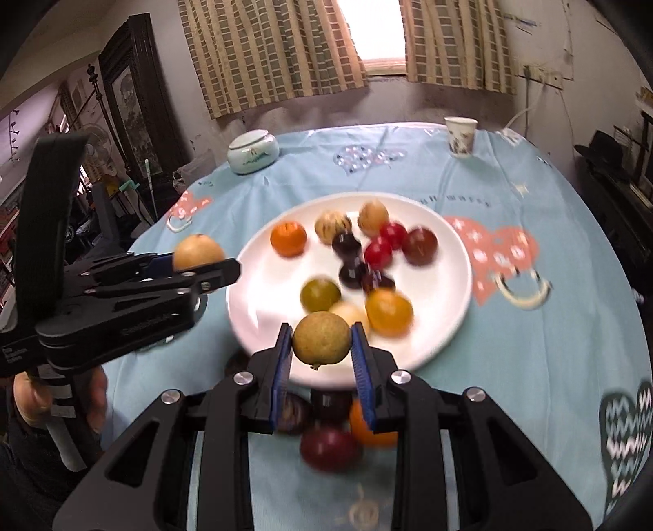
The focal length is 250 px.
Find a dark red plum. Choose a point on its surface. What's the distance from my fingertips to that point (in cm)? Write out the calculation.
Where the fingertips would meet: at (325, 336), depth ≈ 12.9 cm
Dark red plum: at (420, 246), depth ≈ 24.3 cm
Forward = object depth − fingertip depth = 24.3 − 12.9 = 11.4 cm
Right of the fingertips ≈ 9.9 cm
Down from the fingertips ≈ -5.8 cm
Distance = √(forward² + right² + down²) = √(11.4² + 9.9² + (-5.8)²) = 16.2 cm
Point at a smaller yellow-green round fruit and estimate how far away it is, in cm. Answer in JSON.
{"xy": [321, 343], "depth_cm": 10.8}
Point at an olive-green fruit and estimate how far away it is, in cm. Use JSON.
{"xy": [320, 294], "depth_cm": 22.3}
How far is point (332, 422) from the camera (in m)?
0.161
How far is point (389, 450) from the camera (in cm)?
14.8
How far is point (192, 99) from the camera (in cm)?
117.1
